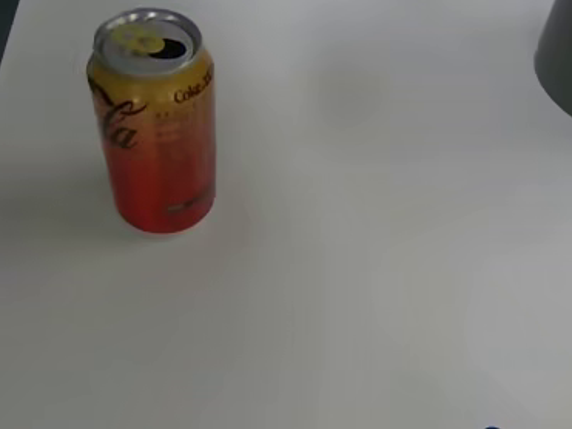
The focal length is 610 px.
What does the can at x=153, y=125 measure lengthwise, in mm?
About 129 millimeters.
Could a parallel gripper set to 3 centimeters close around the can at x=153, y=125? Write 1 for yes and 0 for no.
0
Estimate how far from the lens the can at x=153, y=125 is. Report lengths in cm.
About 30.6 centimeters.
